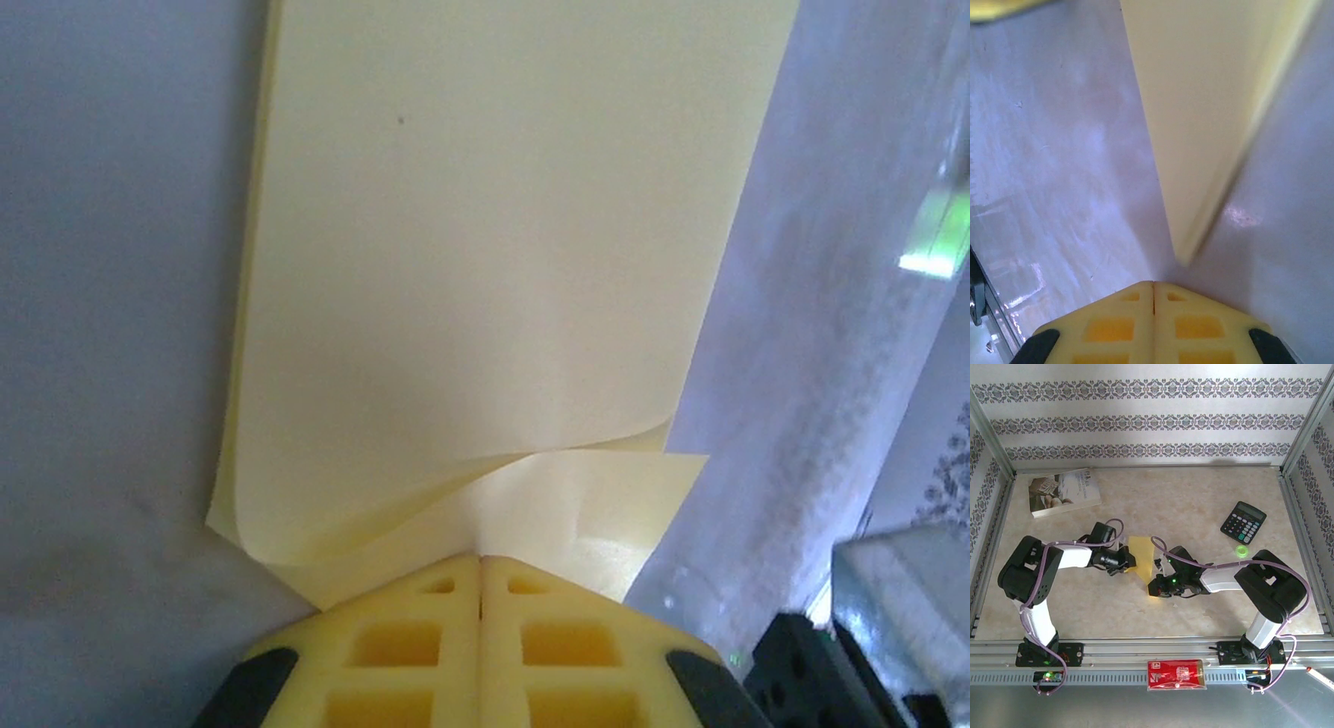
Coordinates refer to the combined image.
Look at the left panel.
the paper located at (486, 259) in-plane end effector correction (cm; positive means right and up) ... 0.0, 5.2
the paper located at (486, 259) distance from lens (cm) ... 7.3
